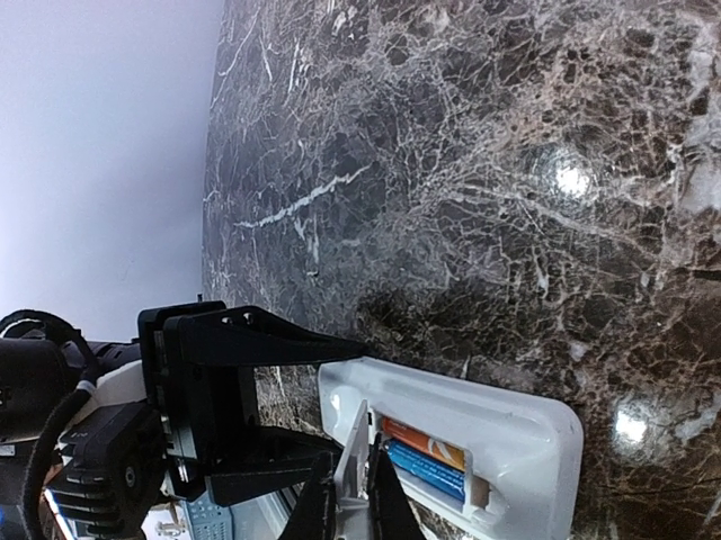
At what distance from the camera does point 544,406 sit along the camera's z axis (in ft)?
0.287

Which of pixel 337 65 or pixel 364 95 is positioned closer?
pixel 364 95

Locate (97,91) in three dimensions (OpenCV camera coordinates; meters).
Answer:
(-0.448, -0.319, 0.533)

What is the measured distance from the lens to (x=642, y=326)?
71mm

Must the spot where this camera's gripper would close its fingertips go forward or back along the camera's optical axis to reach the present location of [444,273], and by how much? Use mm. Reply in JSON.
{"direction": "forward", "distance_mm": 38}

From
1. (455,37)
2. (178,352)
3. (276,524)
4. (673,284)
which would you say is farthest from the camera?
(276,524)

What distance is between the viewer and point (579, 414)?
0.085 metres

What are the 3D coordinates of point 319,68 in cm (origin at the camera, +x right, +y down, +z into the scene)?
(-1.9, -12.5, 21.5)

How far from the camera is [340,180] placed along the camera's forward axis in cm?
19.5

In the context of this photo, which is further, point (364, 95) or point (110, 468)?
point (364, 95)

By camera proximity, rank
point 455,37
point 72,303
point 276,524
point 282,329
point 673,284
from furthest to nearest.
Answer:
point 72,303, point 276,524, point 282,329, point 455,37, point 673,284

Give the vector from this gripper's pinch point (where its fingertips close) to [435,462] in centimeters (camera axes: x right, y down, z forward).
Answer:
(2.7, 0.9, 1.7)

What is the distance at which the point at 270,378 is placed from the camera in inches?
12.30

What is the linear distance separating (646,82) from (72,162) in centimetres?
74.9

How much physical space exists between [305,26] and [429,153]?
0.570 ft

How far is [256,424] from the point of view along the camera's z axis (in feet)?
0.690

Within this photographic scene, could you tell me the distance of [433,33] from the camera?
127 mm

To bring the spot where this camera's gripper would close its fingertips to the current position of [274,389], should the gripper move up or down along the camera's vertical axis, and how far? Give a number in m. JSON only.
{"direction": "down", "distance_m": 0.048}

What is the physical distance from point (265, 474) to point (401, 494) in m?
0.111

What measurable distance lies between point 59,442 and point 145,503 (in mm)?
43

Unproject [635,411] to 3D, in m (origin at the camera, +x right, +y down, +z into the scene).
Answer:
(0.069, 0.034, 0.071)

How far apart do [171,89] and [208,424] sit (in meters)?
0.636

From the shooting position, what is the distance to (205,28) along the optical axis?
59.0 cm

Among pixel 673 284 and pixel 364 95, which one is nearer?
pixel 673 284

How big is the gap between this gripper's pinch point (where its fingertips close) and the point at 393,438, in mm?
39

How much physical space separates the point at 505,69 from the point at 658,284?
0.076m

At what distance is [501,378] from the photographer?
0.359ft
